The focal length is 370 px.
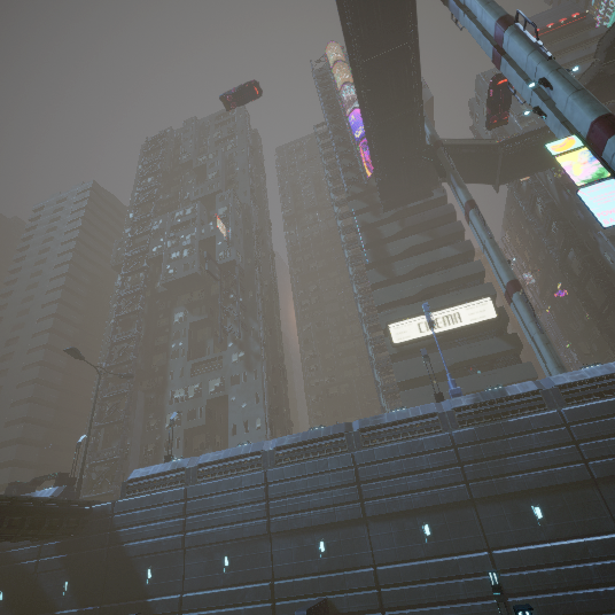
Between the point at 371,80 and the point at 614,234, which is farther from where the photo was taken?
the point at 614,234

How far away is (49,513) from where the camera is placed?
78.8 feet

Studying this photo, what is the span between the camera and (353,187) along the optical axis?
167 feet

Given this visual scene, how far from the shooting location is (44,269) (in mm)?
71667

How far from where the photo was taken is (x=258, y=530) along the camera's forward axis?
22421 millimetres

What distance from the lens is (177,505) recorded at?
2488 centimetres

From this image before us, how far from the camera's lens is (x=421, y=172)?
137 ft

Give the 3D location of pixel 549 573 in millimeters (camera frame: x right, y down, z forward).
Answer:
(11519, 12663, 17303)

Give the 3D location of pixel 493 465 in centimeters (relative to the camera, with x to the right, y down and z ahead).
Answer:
(1030, 871, 2011)

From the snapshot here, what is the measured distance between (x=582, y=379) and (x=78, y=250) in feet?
266

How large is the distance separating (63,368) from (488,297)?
65197mm

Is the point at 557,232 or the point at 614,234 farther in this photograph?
the point at 557,232

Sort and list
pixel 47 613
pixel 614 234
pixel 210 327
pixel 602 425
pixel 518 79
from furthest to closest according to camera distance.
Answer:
1. pixel 210 327
2. pixel 614 234
3. pixel 47 613
4. pixel 602 425
5. pixel 518 79

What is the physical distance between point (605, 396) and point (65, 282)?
7719 centimetres

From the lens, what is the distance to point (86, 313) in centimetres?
7071

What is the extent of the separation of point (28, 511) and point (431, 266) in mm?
40700

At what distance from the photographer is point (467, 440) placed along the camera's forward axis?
2113 cm

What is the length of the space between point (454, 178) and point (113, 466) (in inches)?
1912

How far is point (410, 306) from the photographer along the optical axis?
39.3 metres

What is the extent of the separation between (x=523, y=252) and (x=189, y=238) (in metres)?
50.5

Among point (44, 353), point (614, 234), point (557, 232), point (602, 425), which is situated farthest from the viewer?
point (44, 353)

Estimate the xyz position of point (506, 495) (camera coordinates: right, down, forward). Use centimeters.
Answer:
(1064, 1002, 1944)

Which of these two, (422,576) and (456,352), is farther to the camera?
(456,352)
